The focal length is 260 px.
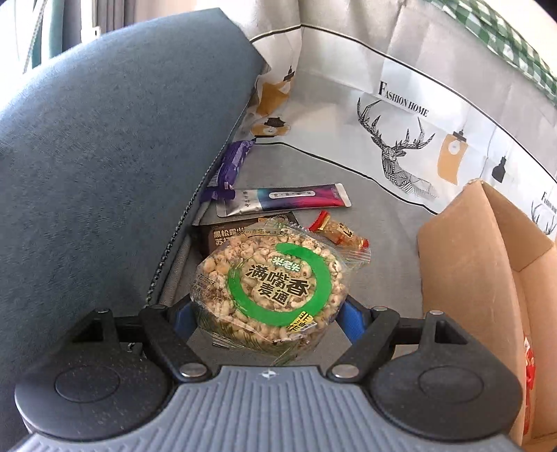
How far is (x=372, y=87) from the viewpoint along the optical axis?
39.6cm

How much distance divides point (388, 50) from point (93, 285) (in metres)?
0.539

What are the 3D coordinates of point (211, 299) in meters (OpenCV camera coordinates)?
(-0.029, 0.032, 0.121)

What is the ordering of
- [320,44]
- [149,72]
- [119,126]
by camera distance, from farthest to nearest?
[320,44], [149,72], [119,126]

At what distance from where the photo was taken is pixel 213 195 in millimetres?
281

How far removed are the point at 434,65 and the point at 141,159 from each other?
535mm

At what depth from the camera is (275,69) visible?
0.319 metres

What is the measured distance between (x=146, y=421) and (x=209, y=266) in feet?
0.327

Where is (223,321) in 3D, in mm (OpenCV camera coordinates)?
(-22, 41, 113)

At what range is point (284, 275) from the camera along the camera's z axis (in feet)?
0.429

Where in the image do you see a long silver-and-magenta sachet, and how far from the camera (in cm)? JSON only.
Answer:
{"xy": [285, 200], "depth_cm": 30.1}

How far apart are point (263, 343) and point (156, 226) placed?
0.101 m

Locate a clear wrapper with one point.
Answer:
(275, 281)

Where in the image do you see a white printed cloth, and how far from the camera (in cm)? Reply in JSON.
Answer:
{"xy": [411, 114], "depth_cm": 43.1}

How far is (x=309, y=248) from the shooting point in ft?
0.475

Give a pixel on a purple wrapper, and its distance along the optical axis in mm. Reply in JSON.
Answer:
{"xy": [230, 170], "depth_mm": 288}

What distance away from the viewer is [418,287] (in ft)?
0.927

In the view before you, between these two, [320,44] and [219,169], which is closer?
[219,169]

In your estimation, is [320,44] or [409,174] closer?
[320,44]

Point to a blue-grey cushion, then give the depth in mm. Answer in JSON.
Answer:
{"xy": [115, 156], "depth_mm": 112}

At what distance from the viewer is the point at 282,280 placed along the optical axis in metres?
0.129

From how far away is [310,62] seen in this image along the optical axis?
38.1 centimetres
